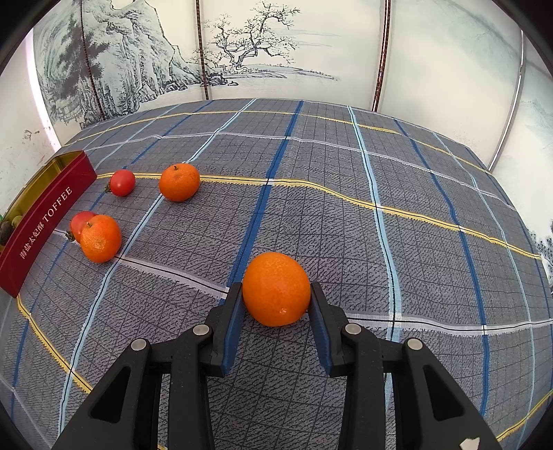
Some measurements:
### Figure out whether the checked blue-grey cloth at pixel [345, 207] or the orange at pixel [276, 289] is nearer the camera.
The orange.

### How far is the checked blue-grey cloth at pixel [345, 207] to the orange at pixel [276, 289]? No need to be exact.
About 111 mm.

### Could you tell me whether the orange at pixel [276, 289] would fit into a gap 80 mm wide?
Yes.

